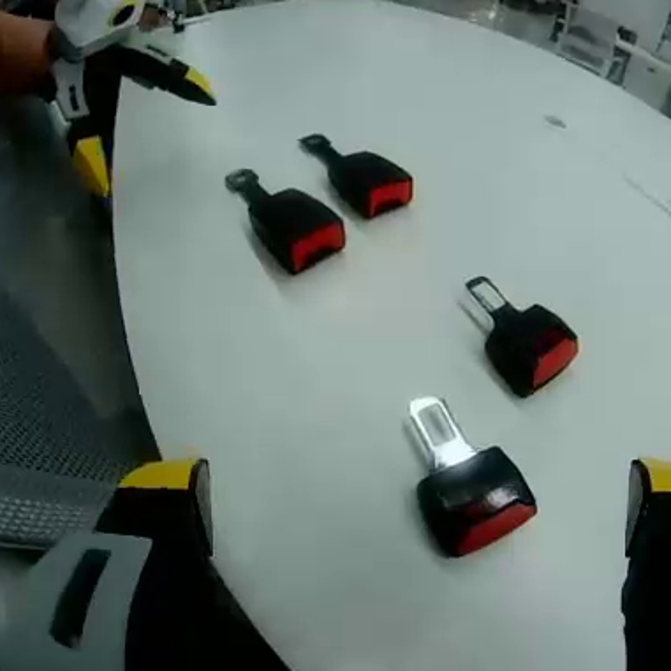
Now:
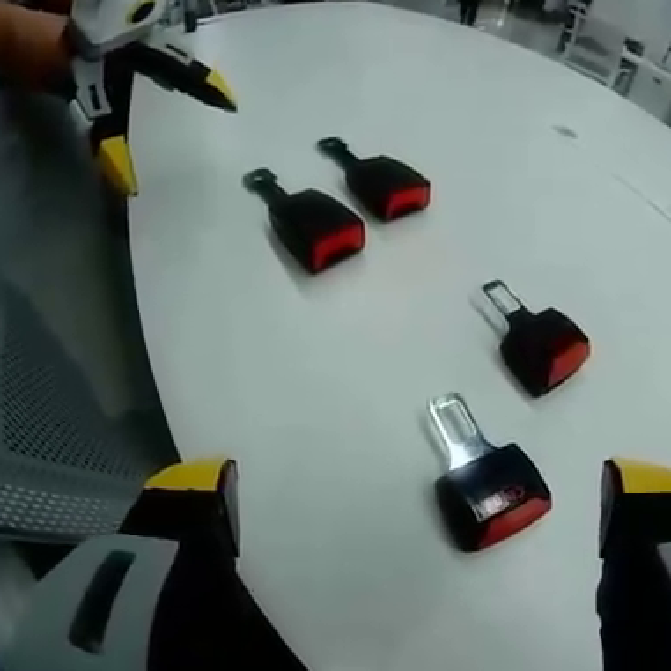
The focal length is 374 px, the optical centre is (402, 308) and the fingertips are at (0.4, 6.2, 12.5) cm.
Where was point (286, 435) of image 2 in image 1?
[266, 438]
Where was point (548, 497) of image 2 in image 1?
[532, 502]
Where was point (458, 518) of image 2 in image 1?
[440, 524]
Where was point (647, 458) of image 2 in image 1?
[667, 458]
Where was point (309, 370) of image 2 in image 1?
[289, 372]
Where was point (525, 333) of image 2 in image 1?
[510, 331]
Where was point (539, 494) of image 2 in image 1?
[523, 499]
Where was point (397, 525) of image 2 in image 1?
[379, 531]
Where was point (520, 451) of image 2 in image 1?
[503, 455]
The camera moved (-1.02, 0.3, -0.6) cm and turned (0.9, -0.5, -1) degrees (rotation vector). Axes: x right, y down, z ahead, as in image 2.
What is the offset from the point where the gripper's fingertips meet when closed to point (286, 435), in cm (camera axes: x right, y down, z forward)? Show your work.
In image 1: (266, 438)
Lens distortion: too large to triangulate
Depth by eye: about 19.5 cm
Right of the camera: about -6.6 cm
Down from the camera: about 7.2 cm
Offset = (right, down, depth) - fingertips = (-6.6, 7.2, 19.5) - (0.4, 6.2, 12.5) = (-7.0, 1.0, 7.0) cm
Between the fingers? no
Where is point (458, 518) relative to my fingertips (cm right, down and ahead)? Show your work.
In image 1: (440, 524)
Lens distortion: too large to triangulate
Depth by eye: about 16.4 cm
Right of the camera: about 2.8 cm
Down from the camera: about 10.5 cm
Offset = (right, down, depth) - fingertips = (2.8, 10.5, 16.4) - (0.4, 6.2, 12.5) = (2.4, 4.3, 3.9) cm
Between the fingers? no
